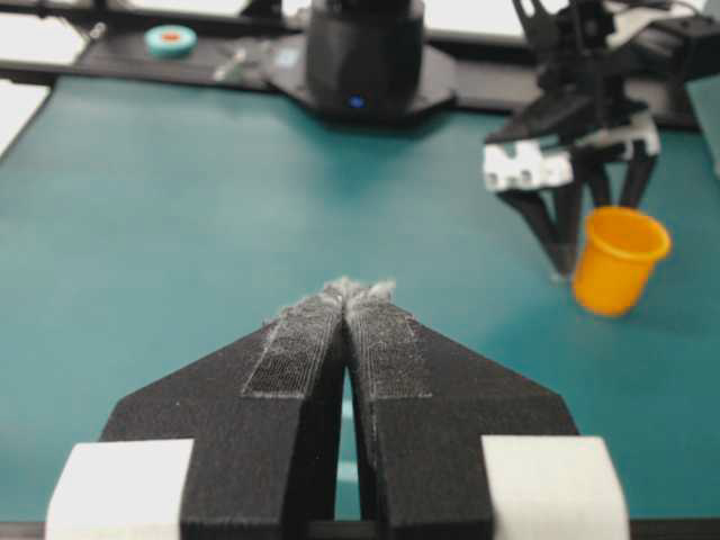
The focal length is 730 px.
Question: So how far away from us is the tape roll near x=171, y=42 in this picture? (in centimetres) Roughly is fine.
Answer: 75 cm

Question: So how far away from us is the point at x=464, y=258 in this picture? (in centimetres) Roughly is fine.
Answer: 54 cm

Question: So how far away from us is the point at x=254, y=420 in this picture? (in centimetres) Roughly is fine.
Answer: 9 cm

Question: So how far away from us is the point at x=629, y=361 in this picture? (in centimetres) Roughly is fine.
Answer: 46 cm

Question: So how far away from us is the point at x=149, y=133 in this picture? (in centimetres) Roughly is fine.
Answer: 65 cm

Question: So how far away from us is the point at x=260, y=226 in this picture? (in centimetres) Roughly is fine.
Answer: 55 cm

